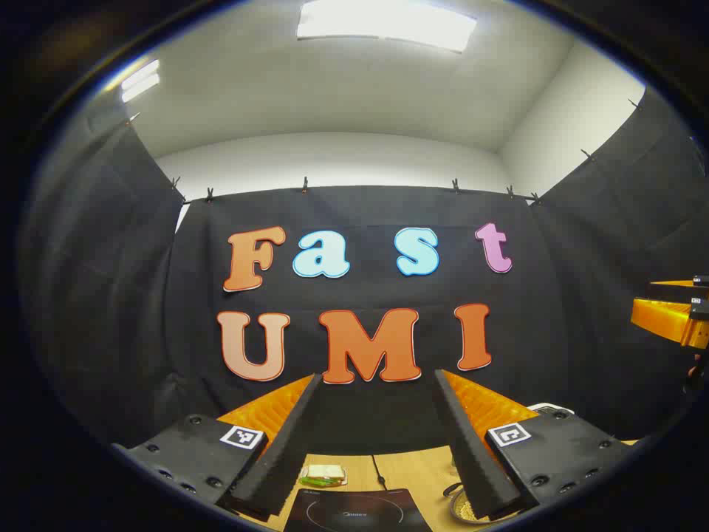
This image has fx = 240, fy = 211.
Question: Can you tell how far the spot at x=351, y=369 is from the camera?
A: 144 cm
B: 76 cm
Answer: B

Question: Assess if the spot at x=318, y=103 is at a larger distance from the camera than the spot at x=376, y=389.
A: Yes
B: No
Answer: A

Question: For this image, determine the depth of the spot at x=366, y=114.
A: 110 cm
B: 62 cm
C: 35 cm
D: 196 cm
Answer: D

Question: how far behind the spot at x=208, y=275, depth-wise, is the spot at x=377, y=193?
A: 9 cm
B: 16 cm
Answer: B

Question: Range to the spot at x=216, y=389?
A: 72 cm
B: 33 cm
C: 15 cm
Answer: A

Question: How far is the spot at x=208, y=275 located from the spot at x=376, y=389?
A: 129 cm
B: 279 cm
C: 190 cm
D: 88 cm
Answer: D

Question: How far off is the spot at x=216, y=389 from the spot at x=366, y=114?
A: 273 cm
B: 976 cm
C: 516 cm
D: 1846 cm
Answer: A

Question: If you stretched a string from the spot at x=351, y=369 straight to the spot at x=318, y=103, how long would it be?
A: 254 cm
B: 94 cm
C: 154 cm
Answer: A

